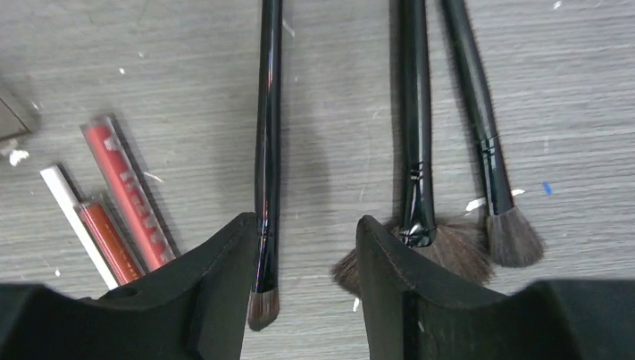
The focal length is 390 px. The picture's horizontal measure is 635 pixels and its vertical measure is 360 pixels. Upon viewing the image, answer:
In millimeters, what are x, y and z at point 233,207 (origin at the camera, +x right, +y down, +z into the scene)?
(-42, 14, 192)

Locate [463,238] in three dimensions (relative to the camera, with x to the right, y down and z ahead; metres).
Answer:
(0.072, 0.029, 0.192)

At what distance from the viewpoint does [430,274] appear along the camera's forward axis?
0.087m

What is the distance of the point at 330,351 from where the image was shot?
0.218 m

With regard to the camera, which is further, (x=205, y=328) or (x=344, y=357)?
(x=344, y=357)

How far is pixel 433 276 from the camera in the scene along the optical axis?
3.39 inches

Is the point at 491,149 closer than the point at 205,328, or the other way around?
the point at 205,328

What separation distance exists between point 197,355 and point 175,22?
5.69 inches

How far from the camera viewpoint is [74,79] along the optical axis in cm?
17.2

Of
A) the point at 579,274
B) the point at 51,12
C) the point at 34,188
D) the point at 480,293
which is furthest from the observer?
the point at 579,274

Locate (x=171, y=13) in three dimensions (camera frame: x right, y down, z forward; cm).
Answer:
(-6.4, -7.2, 16.6)

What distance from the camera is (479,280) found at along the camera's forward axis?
0.669 ft

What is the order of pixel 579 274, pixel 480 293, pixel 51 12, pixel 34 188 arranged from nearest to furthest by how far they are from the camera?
pixel 480 293 < pixel 51 12 < pixel 34 188 < pixel 579 274

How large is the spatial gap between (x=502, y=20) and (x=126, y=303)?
18.2cm

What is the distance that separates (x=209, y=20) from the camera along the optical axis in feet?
0.548

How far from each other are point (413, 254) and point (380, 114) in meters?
0.094

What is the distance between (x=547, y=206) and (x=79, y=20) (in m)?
0.239

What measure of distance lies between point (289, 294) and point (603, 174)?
171 mm

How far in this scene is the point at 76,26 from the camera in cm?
16.6

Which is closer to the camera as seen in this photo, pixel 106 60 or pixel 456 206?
pixel 106 60

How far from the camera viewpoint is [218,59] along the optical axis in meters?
0.172

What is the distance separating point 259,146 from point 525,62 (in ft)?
0.422

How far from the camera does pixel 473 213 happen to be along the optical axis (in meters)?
0.197
